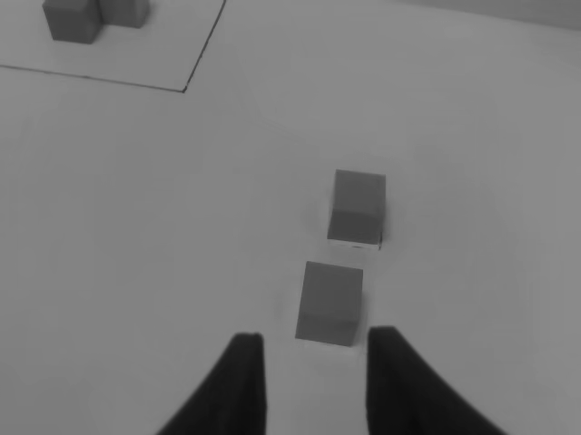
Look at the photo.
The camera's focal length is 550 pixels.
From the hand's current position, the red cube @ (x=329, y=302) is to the right.
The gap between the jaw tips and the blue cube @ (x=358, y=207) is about 11 in.
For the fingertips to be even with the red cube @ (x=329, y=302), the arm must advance 8 in.
